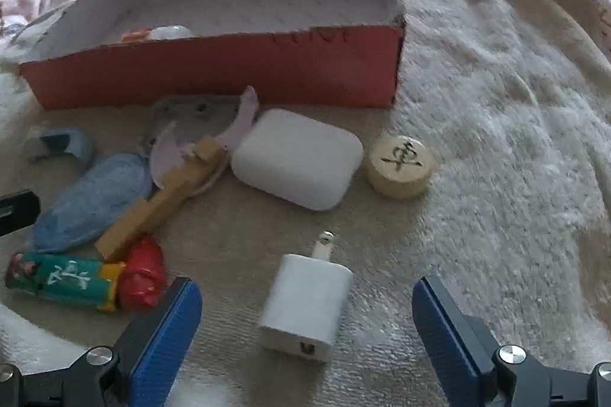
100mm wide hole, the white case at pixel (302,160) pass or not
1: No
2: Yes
2
